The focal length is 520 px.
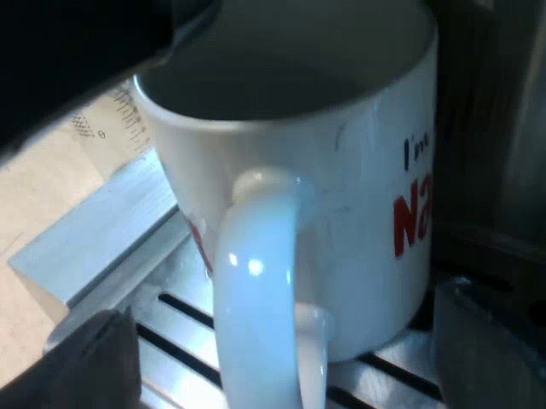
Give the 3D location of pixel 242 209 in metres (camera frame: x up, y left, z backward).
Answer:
(0.001, 0.008, -0.107)

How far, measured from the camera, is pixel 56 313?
25.3cm

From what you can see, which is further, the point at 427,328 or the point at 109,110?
the point at 109,110

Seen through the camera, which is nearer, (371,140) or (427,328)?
(371,140)

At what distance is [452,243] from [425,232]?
0.045 metres

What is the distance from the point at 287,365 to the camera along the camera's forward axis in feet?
0.328

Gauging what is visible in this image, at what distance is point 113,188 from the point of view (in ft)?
0.901

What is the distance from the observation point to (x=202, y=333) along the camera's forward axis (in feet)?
0.616

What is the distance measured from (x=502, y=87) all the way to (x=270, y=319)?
4.12 inches

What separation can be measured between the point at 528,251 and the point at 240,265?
12.8 cm

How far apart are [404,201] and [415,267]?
0.111 ft

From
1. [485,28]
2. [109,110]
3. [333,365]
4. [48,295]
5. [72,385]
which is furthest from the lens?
[109,110]

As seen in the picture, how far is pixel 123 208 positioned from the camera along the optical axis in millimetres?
260

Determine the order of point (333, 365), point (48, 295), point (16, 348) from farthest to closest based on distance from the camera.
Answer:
1. point (16, 348)
2. point (48, 295)
3. point (333, 365)

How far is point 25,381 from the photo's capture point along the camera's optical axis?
0.266 feet

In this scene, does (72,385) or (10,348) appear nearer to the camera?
(72,385)

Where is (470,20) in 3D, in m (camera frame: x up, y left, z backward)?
(0.054, -0.053, -0.146)

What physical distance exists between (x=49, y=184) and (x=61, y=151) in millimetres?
42

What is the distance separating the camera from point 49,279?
23.3cm

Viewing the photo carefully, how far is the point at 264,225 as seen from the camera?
0.102 metres

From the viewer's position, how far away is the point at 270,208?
4.15 inches

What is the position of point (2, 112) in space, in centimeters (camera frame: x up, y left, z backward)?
(1.3, 3.5, -6.6)

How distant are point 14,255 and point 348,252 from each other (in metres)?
0.185
